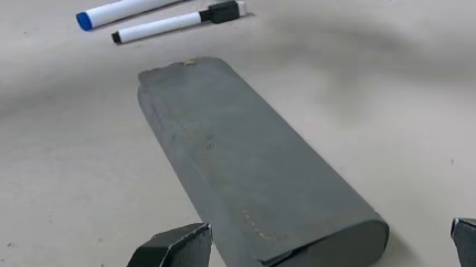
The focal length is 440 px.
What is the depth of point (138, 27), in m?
0.32
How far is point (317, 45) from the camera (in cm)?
29.8
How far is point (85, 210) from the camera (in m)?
0.20
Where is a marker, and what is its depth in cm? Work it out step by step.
Pixel: (222, 12)
Endpoints: (112, 40), (244, 7)
Span in pixels = sqrt((244 - 112)^2 + (40 - 7)^2) = 136 px
Physical span ≈ 10.1 cm
Distance = focal length * physical span / span in pixels = 440 * 10.1 / 136 = 32.7 cm
